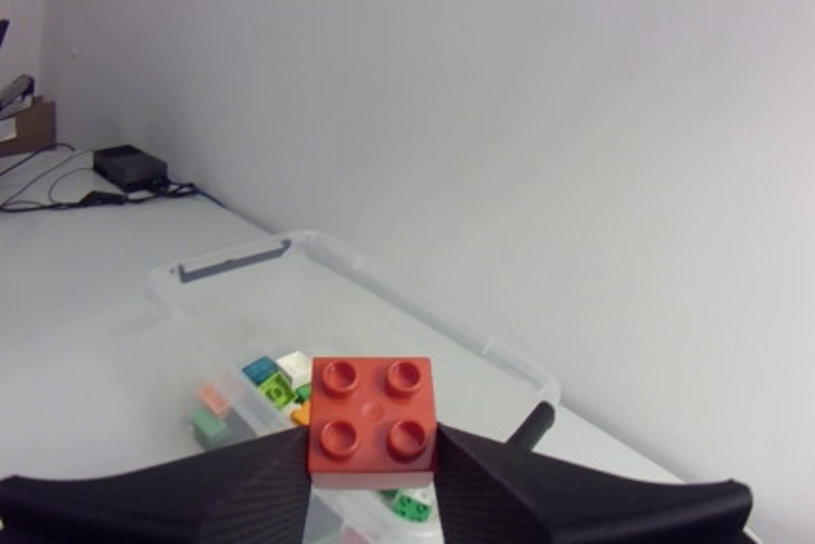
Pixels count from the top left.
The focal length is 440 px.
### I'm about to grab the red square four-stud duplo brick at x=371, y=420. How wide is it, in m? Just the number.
0.030

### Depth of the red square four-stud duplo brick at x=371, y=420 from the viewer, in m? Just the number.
0.101

